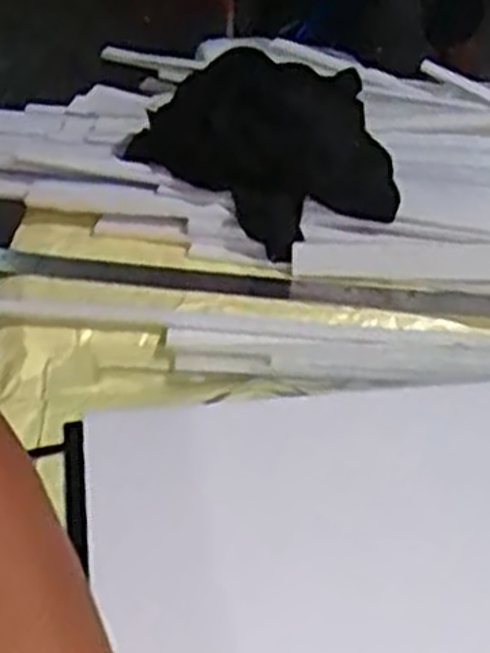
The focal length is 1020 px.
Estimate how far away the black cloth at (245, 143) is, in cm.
81.5
